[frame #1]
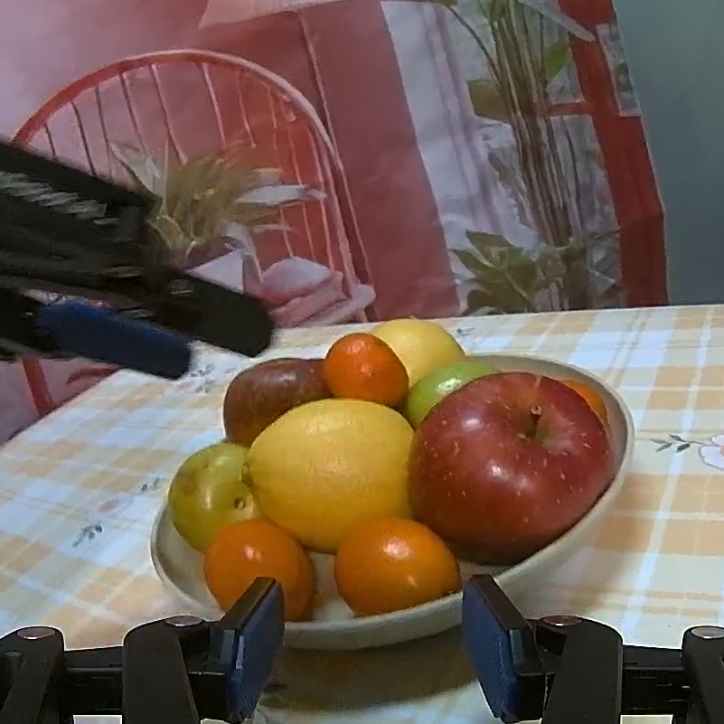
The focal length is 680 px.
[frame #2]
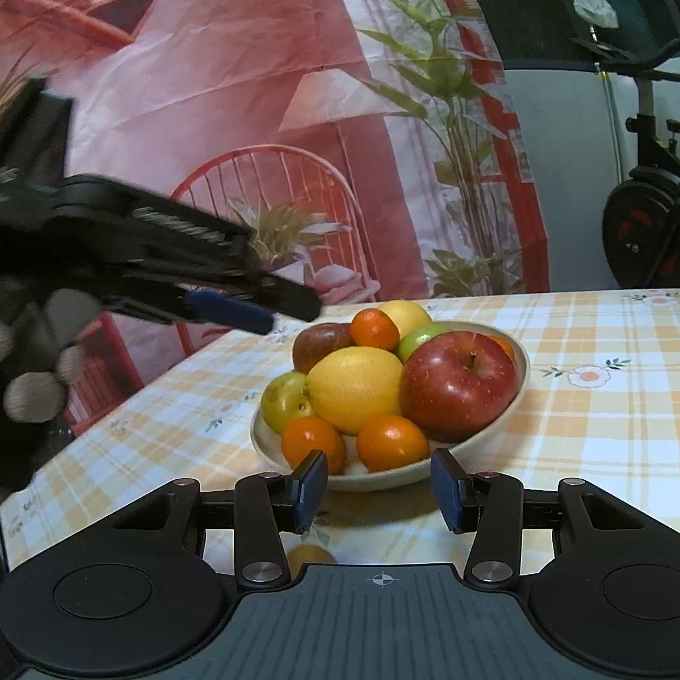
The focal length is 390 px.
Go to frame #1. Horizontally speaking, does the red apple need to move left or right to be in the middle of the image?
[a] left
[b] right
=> [a] left
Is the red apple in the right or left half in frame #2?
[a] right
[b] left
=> [a] right
